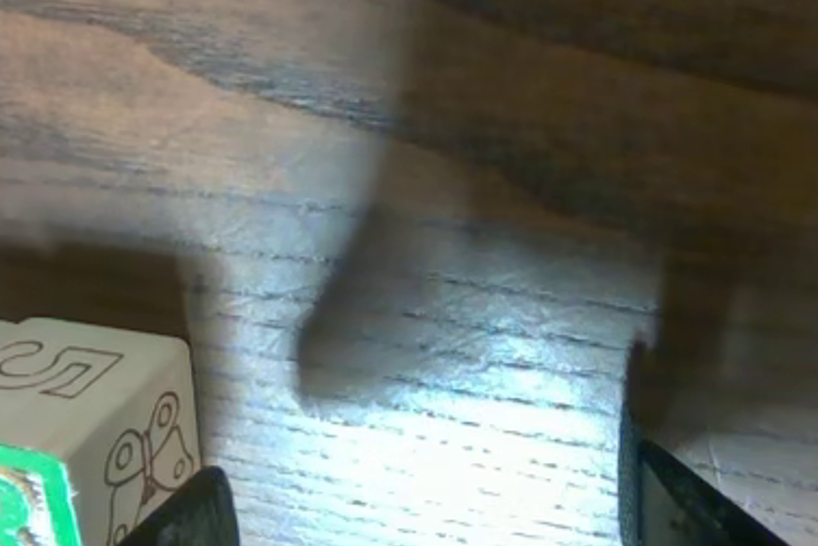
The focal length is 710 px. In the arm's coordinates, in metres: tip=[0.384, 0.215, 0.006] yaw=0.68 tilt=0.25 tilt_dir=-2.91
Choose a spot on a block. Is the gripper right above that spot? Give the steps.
Block: at (40, 453)
Where the gripper would land: (429, 454)
Error right in the image ~ -0.043 m
Error up in the image ~ 0.013 m
Image right, in the arm's axes = (cos(yaw), sin(yaw)) = (cos(0.68), sin(0.68)) = (0.778, 0.629)
Image up, in the arm's axes = (-sin(yaw), cos(yaw)) = (-0.629, 0.778)
Move = error right * image right + error up * image up = -0.043 * (0.778, 0.629) + 0.013 * (-0.629, 0.778) = (-0.042, -0.017) m
Goal = tip + move = (0.384, 0.215) + (-0.042, -0.017) = (0.342, 0.198) m
Distance to move = sqrt((-0.042)**2 + (-0.017)**2) = 0.045 m
Lined up (within 0.02 m)? 0.045 >= 0.02, so no
